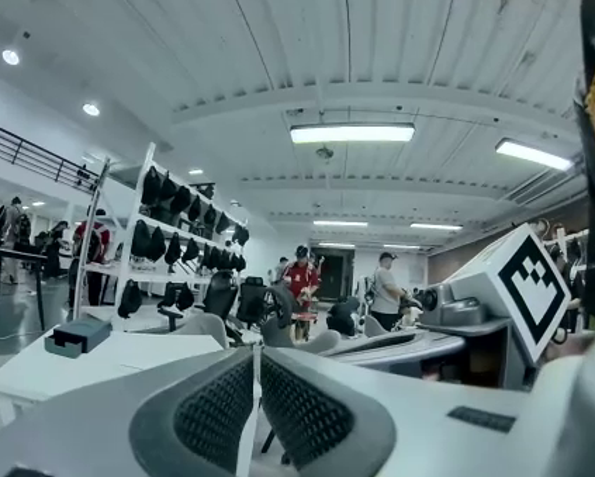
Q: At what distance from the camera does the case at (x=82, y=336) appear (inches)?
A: 18.4 inches
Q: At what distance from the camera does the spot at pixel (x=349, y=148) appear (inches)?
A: 109.2 inches
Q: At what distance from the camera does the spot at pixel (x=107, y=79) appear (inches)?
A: 48.3 inches
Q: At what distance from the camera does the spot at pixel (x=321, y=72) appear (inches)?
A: 64.8 inches
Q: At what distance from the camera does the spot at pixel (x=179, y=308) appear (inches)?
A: 64.9 inches
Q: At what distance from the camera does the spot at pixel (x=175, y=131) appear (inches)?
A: 85.1 inches
